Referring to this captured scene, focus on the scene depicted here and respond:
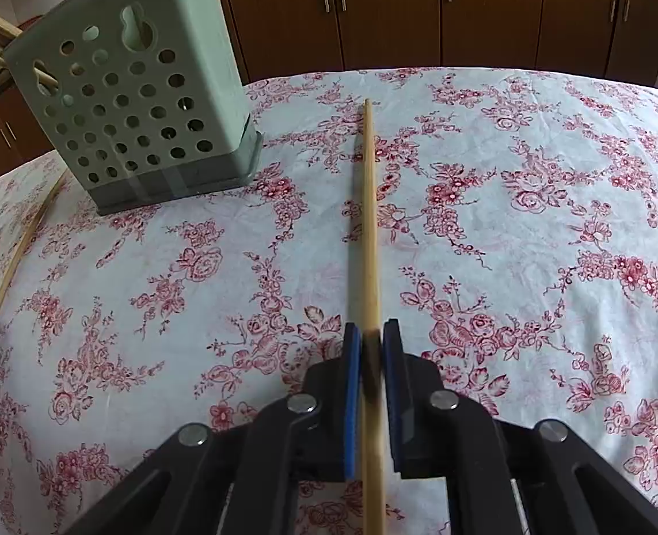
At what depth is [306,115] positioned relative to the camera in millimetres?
235

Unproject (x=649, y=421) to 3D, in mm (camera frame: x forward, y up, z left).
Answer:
(80, -60, -115)

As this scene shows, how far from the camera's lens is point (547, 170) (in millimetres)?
168

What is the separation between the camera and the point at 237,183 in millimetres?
197

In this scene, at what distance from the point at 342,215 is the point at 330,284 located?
0.131ft

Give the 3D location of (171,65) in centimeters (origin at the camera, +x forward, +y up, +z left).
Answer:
(13.5, 9.2, 7.7)

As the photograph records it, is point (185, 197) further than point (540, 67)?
No

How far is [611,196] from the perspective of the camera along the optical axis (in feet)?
0.487

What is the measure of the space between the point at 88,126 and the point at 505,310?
23.1cm

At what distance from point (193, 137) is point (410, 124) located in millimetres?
133

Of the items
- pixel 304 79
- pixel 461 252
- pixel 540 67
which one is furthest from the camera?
pixel 540 67

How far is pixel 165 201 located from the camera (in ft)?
0.671

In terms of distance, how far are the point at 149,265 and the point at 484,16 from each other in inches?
52.68

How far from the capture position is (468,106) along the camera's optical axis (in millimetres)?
217

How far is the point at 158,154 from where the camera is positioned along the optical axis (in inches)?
7.00

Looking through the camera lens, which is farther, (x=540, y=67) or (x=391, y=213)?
(x=540, y=67)

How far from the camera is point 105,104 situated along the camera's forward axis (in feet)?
0.481

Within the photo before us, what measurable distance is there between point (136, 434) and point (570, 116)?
1.057ft

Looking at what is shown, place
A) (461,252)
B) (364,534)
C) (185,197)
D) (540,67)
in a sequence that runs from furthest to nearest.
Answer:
1. (540,67)
2. (185,197)
3. (461,252)
4. (364,534)

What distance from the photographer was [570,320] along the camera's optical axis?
0.376 feet

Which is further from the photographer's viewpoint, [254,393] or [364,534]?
[254,393]

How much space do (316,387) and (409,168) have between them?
0.441ft

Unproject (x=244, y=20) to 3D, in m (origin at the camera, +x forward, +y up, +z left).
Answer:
(1.005, 0.859, 0.328)
